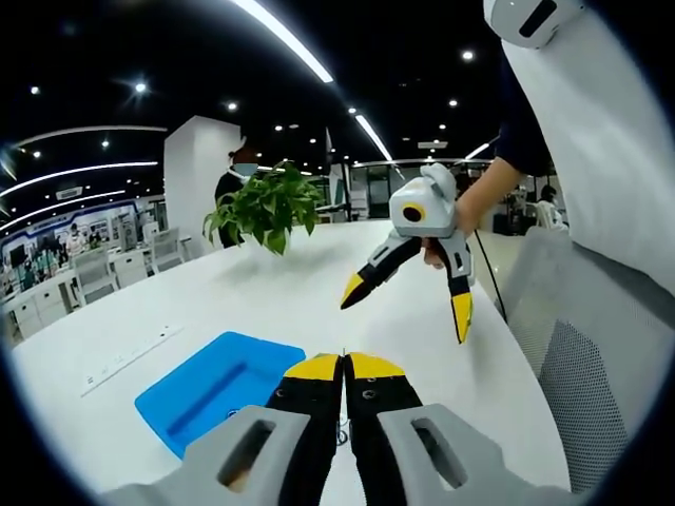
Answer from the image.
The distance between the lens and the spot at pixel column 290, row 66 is 2.12 meters.
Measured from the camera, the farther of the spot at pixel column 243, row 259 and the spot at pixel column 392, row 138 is the spot at pixel column 392, row 138.
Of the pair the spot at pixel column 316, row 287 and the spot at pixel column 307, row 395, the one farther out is the spot at pixel column 316, row 287.
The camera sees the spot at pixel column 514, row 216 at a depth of 4.11 meters.
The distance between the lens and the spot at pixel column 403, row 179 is 5.33 meters.
